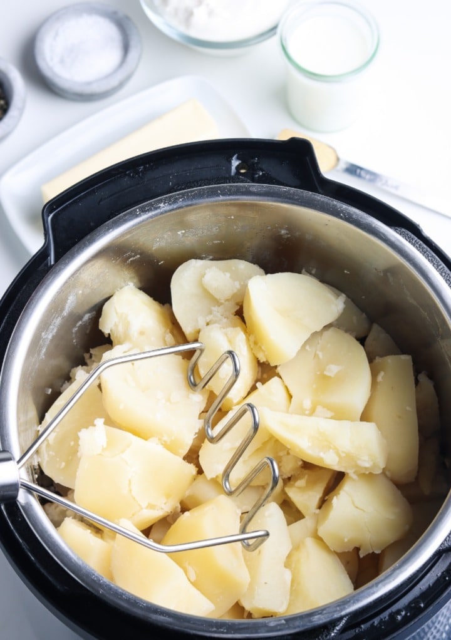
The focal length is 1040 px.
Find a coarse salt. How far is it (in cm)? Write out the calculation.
Pixel: (86, 48)
Edge pixels: (46, 57), (123, 39)
Apparent size = √((123 − 46)² + (57 − 39)²) = 79 px
Actual size ≈ 5.0 cm
Distance = focal length × actual size ÷ apparent size = 1040 × 5.0 ÷ 79 = 65.8 cm
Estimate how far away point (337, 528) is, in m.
0.474
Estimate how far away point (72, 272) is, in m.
0.483
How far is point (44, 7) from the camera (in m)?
0.674
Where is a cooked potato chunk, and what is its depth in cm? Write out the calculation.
Pixel: (396, 414)
Edge pixels: (388, 356), (403, 482)
Apparent size = √((403 − 388)² + (482 − 356)²) = 127 px
Actual size ≈ 6.0 cm
Distance = focal length × actual size ÷ apparent size = 1040 × 6.0 ÷ 127 = 49.1 cm
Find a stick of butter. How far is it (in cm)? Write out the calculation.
Pixel: (141, 143)
Edge pixels: (41, 190), (208, 114)
Apparent size = √((208 − 41)² + (190 − 114)²) = 183 px
Actual size ≈ 11.0 cm
Distance = focal length × actual size ÷ apparent size = 1040 × 11.0 ÷ 183 = 62.5 cm
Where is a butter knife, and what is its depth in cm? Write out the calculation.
Pixel: (370, 176)
Edge pixels: (279, 134), (450, 211)
Apparent size = √((450 − 279)² + (211 − 134)²) = 188 px
Actual size ≈ 11.3 cm
Distance = focal length × actual size ÷ apparent size = 1040 × 11.3 ÷ 188 = 62.5 cm
